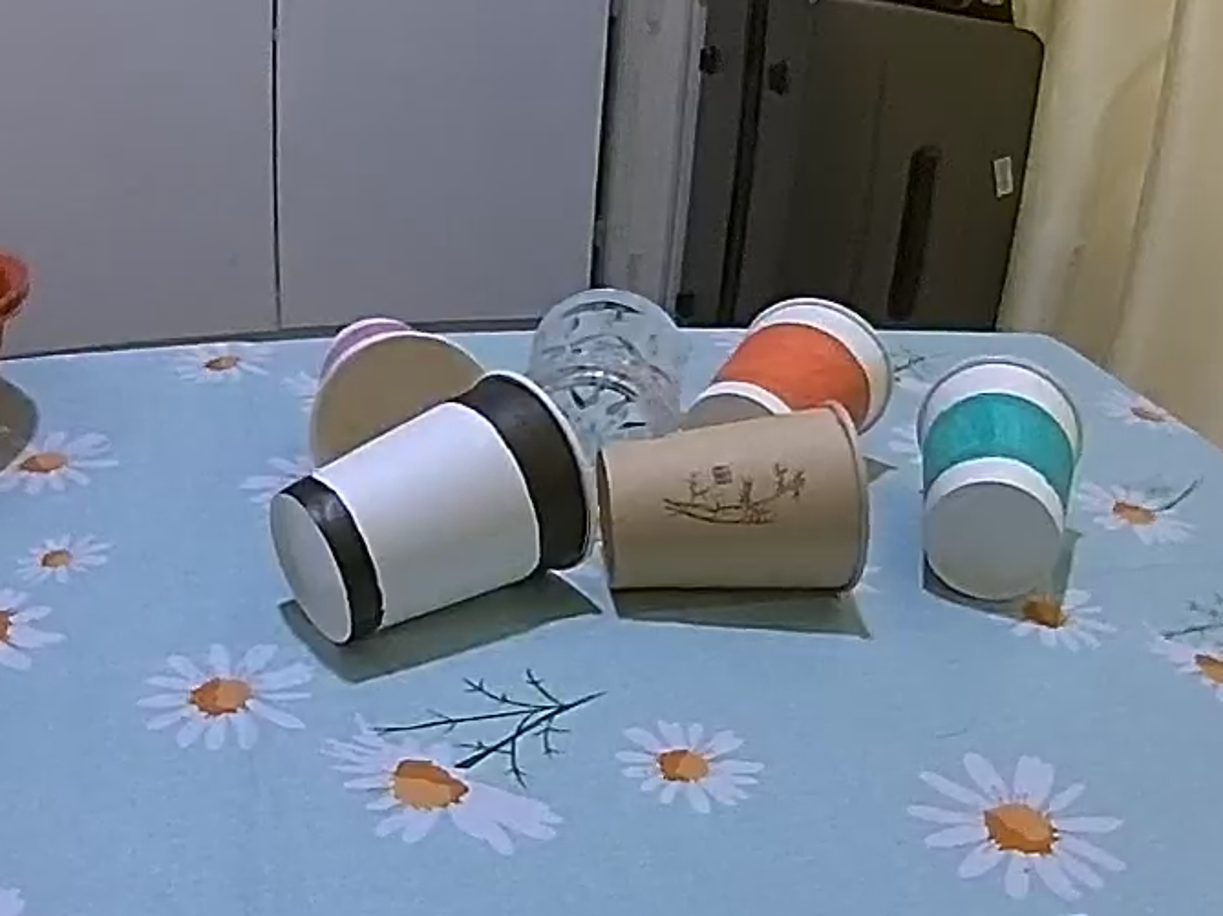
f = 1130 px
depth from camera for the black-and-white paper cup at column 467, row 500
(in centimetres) 35.8
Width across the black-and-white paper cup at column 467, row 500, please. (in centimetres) 6.1
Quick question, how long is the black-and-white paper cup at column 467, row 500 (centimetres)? 10.6
